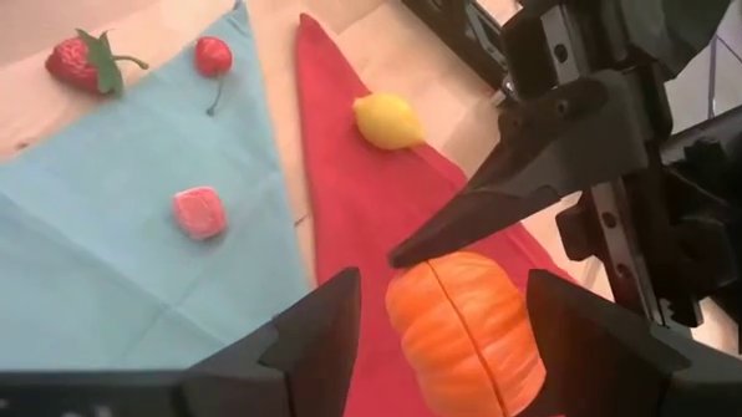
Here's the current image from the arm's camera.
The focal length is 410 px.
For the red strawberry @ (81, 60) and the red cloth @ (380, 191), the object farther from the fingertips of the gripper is the red strawberry.
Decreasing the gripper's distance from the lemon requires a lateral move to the left.
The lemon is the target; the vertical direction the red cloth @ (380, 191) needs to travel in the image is up.
